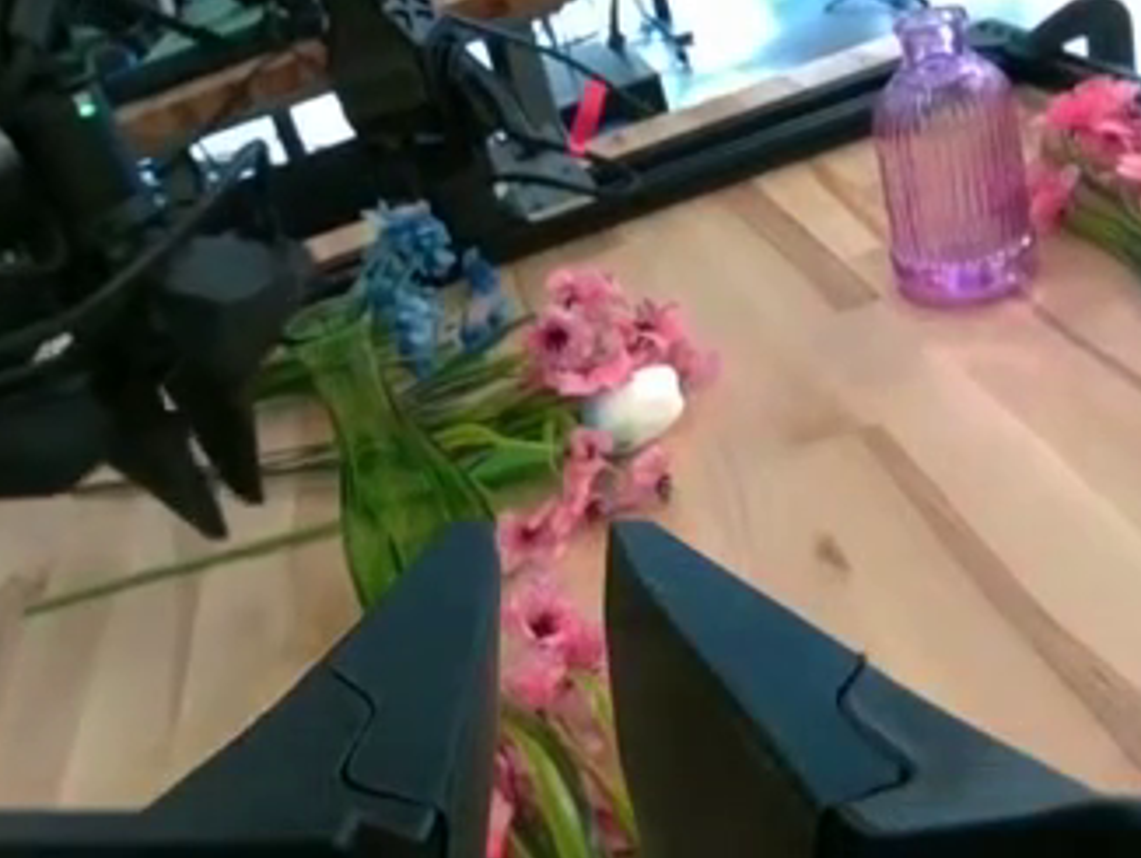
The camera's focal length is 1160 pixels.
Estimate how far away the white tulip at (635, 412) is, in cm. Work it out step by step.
Actual span ≈ 3.9 cm
Opposite edges: (606, 430), (681, 385)
Span in pixels = √((681 − 606)² + (430 − 385)²) = 87 px
Depth = focal length × actual span ÷ span in pixels = 1160 × 3.9 ÷ 87 = 52.0 cm
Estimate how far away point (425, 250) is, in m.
0.746
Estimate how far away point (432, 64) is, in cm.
67.8
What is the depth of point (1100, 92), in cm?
59.8
